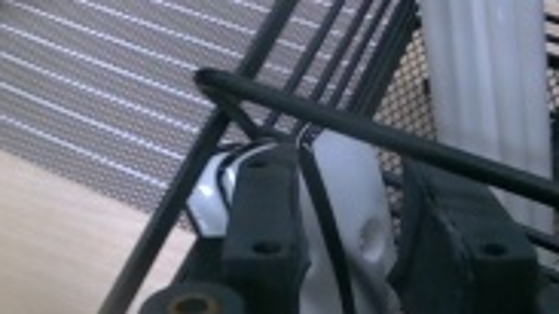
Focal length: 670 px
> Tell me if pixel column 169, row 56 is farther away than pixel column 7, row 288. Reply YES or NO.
YES
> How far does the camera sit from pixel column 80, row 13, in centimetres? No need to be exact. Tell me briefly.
The depth is 29 centimeters.
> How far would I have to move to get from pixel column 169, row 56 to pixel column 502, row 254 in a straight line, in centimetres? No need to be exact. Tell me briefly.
Just about 22 centimeters.
